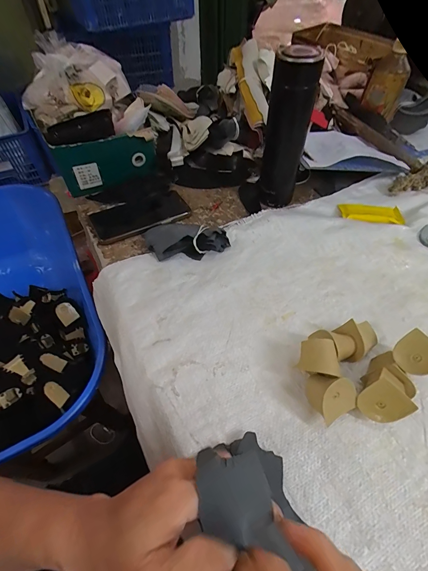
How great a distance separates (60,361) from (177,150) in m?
0.44

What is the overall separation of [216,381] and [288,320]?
128mm

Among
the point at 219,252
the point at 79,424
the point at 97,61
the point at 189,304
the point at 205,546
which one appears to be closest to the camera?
the point at 205,546

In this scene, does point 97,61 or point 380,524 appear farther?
point 97,61

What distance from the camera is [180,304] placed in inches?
16.16

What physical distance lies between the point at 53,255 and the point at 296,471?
2.479 feet

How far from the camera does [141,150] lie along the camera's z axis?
55.2 centimetres

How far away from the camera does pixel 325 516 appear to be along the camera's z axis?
0.27 m

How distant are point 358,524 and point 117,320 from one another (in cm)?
34.1

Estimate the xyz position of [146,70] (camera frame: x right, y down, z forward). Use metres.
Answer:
(-0.399, -1.278, 1.770)

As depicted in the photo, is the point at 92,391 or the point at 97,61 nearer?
the point at 92,391

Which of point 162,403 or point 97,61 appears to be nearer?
point 162,403

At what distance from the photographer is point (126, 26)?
6.359ft

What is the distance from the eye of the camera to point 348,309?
414 millimetres

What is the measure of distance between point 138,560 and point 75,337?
1.386 ft

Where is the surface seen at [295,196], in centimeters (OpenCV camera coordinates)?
(16.4, -17.9, 59.6)

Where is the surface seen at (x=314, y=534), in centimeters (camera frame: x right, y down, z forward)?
(6.0, 14.8, 17.8)

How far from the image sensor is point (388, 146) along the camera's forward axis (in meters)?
0.60

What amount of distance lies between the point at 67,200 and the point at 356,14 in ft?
3.39

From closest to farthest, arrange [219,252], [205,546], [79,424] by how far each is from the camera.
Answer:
[205,546] → [219,252] → [79,424]

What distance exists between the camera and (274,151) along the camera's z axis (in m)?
0.49

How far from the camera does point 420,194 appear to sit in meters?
0.57

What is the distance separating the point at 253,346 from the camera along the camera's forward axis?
0.38 metres
